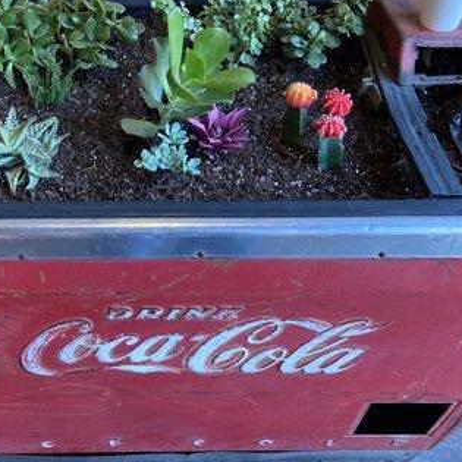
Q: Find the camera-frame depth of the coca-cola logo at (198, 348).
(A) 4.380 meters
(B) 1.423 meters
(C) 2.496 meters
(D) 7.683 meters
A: B
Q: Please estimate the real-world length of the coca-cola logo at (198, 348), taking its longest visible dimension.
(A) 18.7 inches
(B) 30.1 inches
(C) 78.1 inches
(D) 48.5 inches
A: A
